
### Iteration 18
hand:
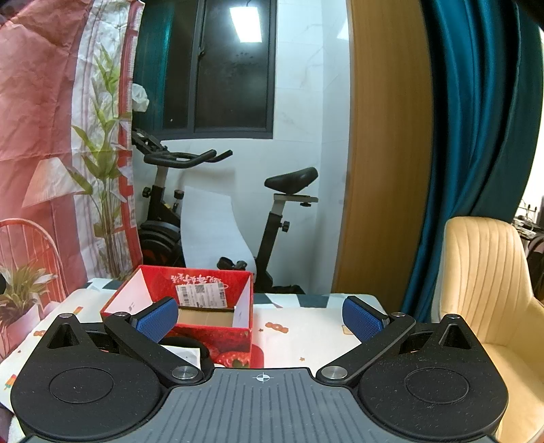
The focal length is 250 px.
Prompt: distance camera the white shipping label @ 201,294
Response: 63.3 cm.

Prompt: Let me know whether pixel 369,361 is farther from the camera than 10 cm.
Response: No.

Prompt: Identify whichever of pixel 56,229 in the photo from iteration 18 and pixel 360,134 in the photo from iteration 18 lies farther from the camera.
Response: Pixel 360,134 in the photo from iteration 18.


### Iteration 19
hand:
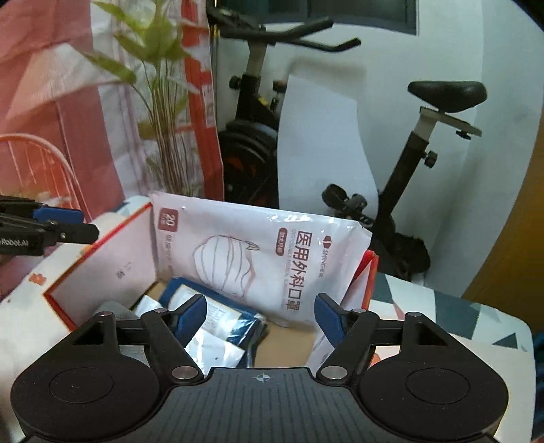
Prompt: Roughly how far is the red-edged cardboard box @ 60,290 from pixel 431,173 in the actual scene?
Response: 114.5 cm.

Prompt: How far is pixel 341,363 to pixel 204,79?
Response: 81.0 cm.

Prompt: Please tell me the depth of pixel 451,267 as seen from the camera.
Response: 67.1 cm.


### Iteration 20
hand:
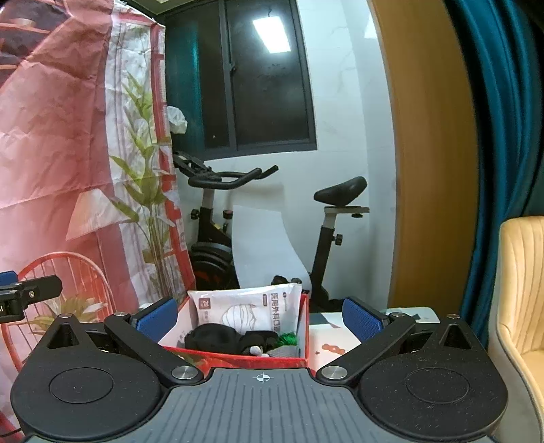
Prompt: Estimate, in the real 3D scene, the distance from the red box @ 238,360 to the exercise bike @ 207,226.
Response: 87.6 cm.

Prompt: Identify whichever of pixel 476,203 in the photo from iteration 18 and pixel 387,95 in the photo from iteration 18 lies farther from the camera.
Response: Pixel 387,95 in the photo from iteration 18.

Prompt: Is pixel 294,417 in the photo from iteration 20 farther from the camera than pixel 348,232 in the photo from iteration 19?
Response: No.

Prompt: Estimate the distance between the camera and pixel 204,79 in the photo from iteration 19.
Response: 65.6 cm.

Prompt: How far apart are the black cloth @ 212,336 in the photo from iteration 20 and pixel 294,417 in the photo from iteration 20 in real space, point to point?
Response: 54.7 cm.

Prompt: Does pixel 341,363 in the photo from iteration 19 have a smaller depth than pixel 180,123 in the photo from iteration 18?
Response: Yes.

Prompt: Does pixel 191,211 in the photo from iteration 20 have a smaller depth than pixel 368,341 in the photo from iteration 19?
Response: No.

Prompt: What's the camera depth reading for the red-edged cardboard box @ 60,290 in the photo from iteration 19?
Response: 21.7 cm.

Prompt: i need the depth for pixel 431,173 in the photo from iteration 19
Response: 83.2 cm.

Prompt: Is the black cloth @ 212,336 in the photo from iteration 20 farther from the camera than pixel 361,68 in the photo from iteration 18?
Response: No.

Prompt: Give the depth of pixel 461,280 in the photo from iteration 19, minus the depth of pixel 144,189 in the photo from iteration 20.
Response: -30.0 cm.

